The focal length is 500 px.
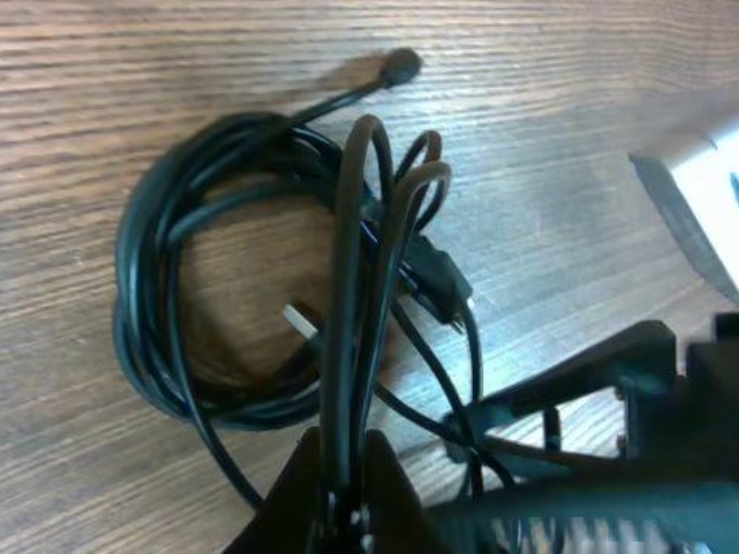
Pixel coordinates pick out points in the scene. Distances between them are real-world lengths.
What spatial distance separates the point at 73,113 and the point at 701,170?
0.145m

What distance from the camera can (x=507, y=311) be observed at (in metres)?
0.222

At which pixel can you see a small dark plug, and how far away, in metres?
(397, 65), 0.167 metres

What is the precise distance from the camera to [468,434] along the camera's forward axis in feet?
0.577

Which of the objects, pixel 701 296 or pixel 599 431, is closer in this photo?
pixel 599 431

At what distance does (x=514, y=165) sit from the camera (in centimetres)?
21.0

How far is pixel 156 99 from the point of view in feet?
0.418

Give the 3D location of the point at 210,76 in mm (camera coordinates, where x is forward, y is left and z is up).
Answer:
(134, 44, 55)

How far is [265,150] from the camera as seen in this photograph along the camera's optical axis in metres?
0.142

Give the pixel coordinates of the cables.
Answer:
[139, 293]

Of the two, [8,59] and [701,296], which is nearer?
[8,59]

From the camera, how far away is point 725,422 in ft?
0.381

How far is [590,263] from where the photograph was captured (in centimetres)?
25.3

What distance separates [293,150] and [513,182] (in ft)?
0.345

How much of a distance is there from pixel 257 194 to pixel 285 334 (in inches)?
1.82

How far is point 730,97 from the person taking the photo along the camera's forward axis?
0.313m

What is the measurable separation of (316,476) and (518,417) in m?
0.112

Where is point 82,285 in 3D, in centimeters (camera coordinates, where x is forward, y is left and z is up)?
(12.4, 7.3, -0.2)

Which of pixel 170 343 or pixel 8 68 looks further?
pixel 170 343
